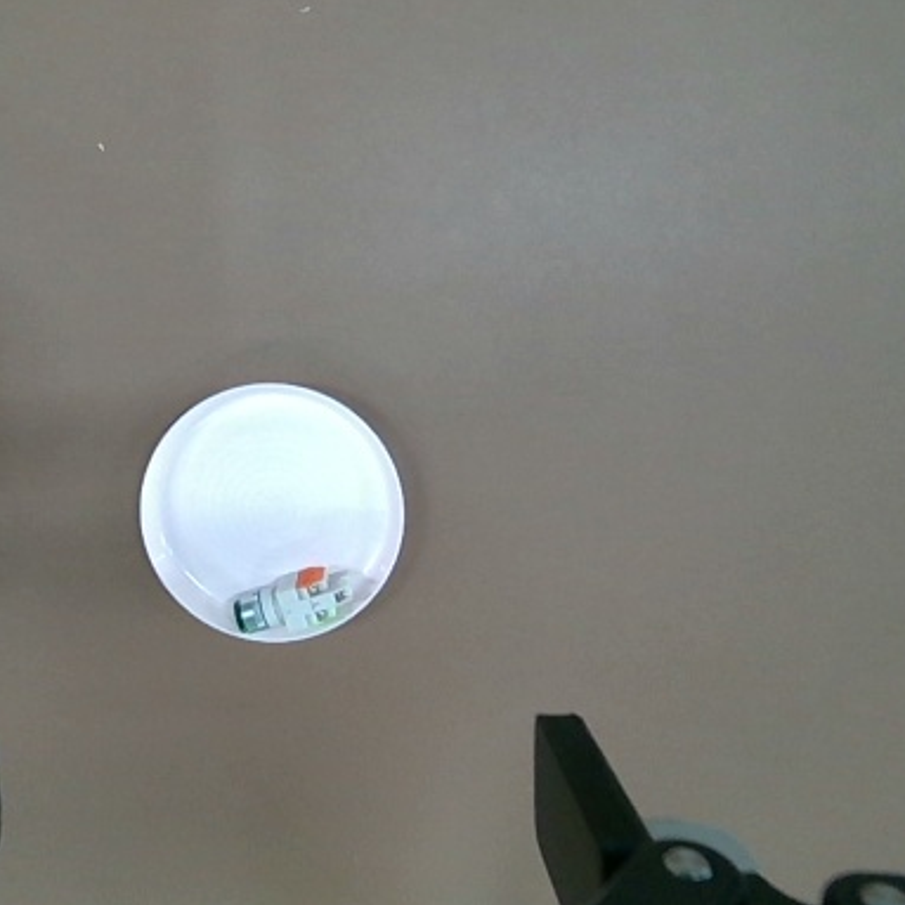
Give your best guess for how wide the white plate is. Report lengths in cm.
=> 18.4
